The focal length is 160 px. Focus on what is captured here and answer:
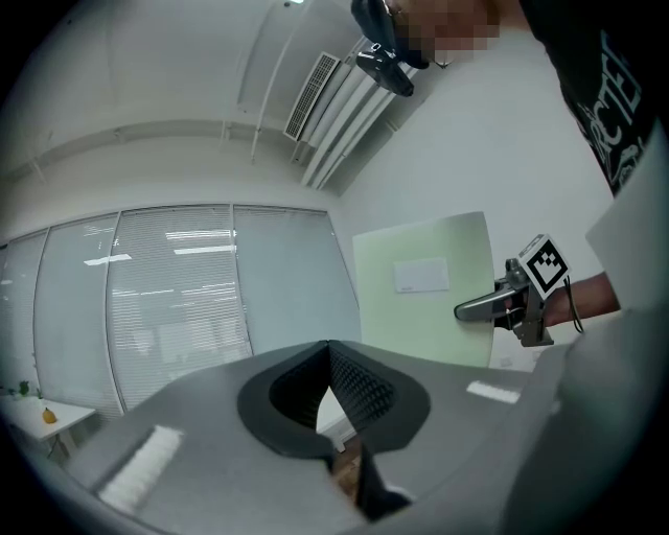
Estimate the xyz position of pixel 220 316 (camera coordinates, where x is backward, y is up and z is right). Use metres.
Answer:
(-0.944, -0.344, -0.802)

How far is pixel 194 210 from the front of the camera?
3.517 ft

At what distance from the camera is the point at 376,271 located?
0.969ft

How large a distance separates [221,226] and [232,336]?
91.2 centimetres

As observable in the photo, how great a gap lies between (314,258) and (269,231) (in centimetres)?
51.0

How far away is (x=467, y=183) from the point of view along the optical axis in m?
0.973

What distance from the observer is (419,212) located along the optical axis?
4.316 feet

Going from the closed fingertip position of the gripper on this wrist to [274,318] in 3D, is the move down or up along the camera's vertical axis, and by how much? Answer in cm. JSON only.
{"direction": "down", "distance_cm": 34.4}

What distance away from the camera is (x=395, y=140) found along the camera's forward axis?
1.462 m

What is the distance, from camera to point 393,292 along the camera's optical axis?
0.274 metres

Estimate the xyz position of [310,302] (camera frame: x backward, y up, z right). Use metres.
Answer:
(-1.368, -0.312, -0.205)

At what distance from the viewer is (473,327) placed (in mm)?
193

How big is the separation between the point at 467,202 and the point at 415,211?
0.471 m

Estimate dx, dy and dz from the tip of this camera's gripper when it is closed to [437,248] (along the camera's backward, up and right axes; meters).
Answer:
(-0.120, 0.085, 0.161)

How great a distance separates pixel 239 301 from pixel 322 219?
1.274m

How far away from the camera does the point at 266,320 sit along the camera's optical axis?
1112 mm

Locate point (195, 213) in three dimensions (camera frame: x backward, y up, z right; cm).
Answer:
(-107.0, 46.7, -119.6)

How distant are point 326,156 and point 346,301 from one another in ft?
5.582

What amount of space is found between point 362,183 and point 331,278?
50.05 inches

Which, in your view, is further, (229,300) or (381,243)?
(229,300)

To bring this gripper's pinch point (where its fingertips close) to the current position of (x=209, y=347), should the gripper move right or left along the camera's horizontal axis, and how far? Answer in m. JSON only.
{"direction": "left", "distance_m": 0.843}

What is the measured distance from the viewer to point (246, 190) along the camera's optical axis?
1.416m

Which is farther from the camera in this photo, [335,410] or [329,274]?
[329,274]

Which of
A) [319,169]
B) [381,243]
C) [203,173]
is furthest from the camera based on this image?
[319,169]

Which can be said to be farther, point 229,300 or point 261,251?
point 261,251

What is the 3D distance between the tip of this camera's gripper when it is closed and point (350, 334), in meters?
1.474

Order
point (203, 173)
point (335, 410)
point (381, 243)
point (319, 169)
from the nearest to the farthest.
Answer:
point (381, 243) → point (335, 410) → point (203, 173) → point (319, 169)
